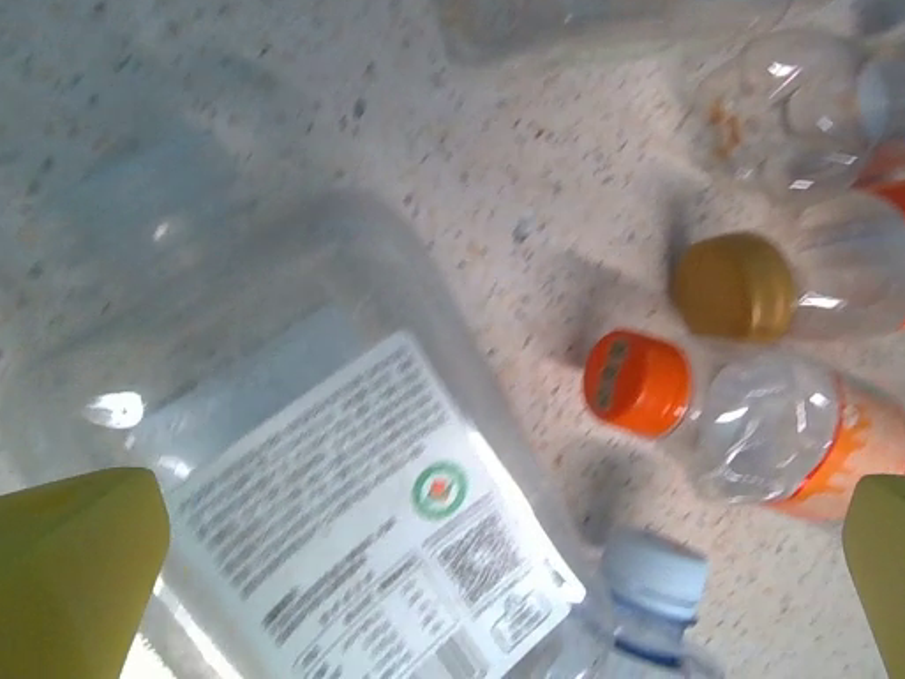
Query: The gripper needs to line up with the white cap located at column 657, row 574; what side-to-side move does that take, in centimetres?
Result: right by 5 cm
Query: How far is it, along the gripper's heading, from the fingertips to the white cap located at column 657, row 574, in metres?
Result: 0.07 m
